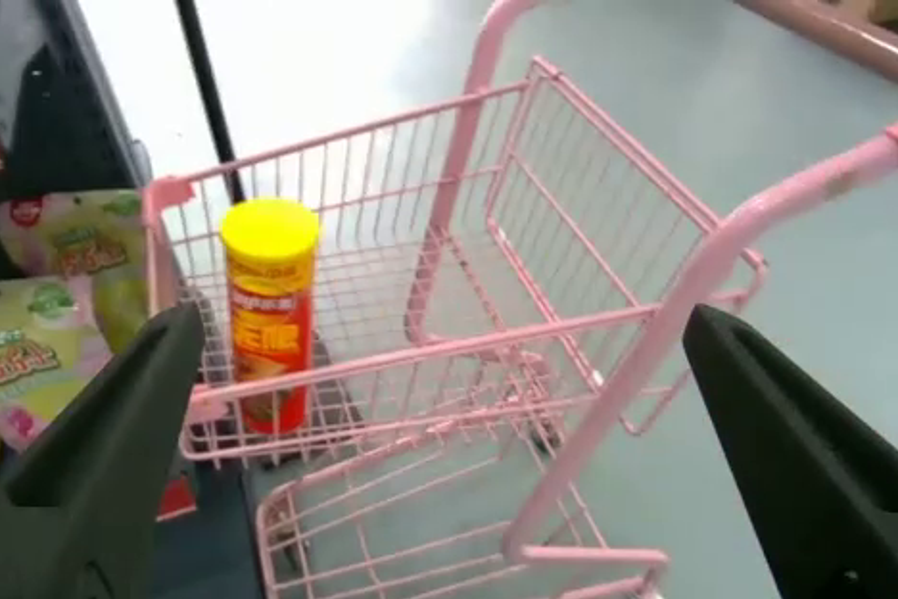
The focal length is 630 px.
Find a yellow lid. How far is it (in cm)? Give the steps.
Location: (269, 229)
Edges: (221, 230), (317, 230)
Apparent span = 317 − 221 = 96 px
Physical span ≈ 6.6 cm
Depth = focal length × physical span / apparent span = 630 × 6.6 / 96 = 43.3 cm
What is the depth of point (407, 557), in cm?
113.2
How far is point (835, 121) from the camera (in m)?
2.208
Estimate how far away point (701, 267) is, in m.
0.442
